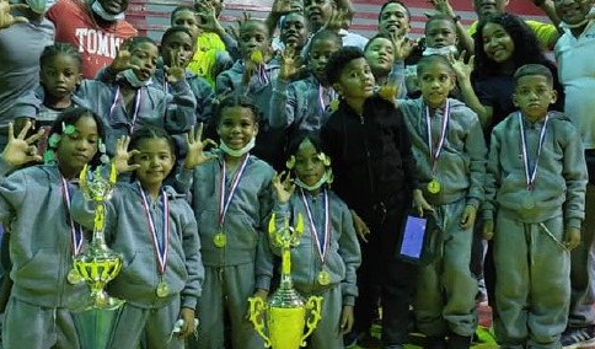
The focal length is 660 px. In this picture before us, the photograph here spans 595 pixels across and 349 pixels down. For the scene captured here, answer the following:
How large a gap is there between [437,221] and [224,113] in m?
1.23

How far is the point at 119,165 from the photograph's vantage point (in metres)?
2.72

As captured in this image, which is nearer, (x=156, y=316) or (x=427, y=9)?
(x=156, y=316)

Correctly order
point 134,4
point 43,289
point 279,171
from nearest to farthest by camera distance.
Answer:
point 43,289
point 279,171
point 134,4

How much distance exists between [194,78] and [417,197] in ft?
5.27

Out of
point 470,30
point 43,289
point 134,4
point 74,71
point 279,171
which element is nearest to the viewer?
point 43,289

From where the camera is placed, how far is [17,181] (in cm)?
271

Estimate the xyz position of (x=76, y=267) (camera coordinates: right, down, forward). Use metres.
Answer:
(-0.79, 0.33, 2.36)

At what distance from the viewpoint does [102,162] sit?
3042mm

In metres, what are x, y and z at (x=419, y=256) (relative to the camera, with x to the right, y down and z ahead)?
(0.61, 0.41, 3.36)

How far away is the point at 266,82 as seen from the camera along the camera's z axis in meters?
3.88

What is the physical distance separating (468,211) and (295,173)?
920 millimetres

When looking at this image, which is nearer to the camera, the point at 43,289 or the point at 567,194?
the point at 43,289

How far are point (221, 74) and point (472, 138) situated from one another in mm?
1584

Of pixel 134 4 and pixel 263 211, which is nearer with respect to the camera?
pixel 263 211

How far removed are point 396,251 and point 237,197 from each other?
0.85 meters

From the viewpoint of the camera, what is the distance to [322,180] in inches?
132

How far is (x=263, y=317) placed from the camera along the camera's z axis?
126 inches

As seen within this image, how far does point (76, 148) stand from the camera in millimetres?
2774

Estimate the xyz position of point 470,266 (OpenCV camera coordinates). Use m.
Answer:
(0.94, 0.50, 3.67)

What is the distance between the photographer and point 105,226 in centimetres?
287

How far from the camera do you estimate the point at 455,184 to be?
139 inches

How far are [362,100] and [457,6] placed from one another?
9.40 meters
